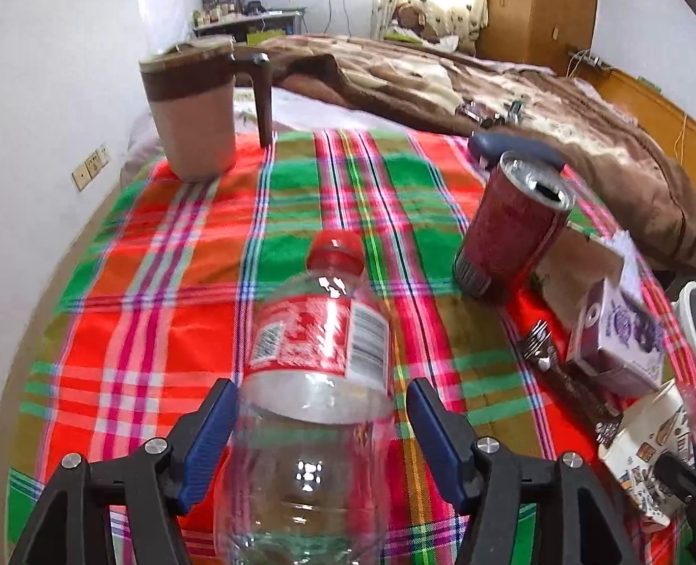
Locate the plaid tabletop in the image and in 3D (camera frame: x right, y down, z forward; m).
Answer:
[150, 270], at (-0.139, -0.010, 0.191)

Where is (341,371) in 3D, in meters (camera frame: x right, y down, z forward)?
(-0.002, 0.028, 0.096)

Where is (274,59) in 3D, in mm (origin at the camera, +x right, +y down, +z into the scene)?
(-172, -575, 634)

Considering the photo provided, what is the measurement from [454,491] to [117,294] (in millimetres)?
224

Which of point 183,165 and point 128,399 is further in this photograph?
point 183,165

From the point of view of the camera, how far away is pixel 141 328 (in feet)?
0.525

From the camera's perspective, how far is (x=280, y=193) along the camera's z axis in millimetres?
253

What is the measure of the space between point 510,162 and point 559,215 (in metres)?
0.040

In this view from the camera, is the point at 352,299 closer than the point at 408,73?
Yes

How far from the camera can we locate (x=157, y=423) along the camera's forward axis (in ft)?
0.412

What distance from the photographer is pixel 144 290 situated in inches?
7.05

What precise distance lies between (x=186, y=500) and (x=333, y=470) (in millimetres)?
42

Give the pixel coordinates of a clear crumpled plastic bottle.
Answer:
[313, 392]

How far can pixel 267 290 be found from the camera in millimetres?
183

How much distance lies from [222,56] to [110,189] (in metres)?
1.227

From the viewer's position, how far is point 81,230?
0.855 m

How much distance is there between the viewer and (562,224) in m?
0.135

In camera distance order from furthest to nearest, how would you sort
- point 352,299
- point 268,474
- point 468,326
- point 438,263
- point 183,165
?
point 183,165, point 438,263, point 468,326, point 352,299, point 268,474

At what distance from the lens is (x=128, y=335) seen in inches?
6.16
